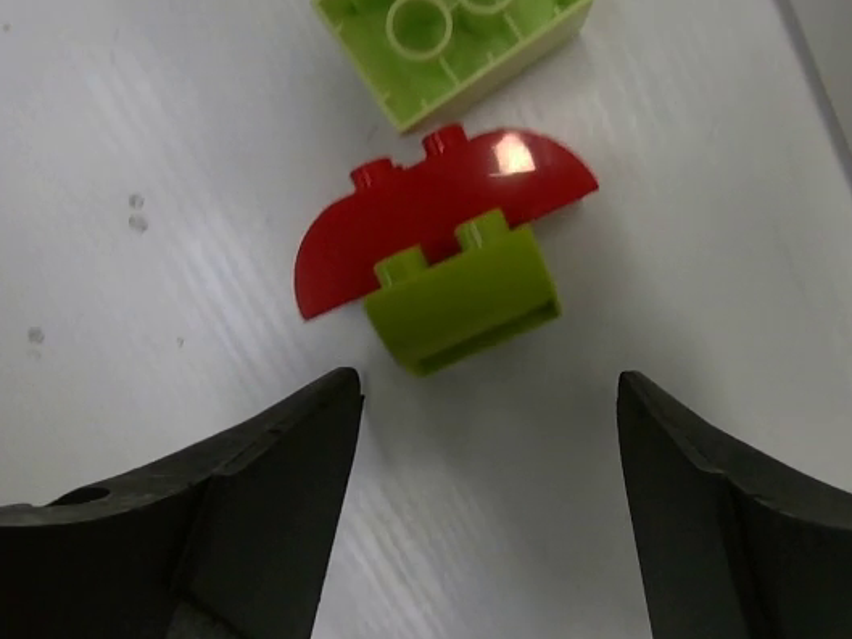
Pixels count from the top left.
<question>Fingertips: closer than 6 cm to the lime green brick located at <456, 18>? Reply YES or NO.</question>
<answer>NO</answer>
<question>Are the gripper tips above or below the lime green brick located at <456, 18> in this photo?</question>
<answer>below</answer>
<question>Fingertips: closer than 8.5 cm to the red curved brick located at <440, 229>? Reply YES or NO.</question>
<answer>YES</answer>
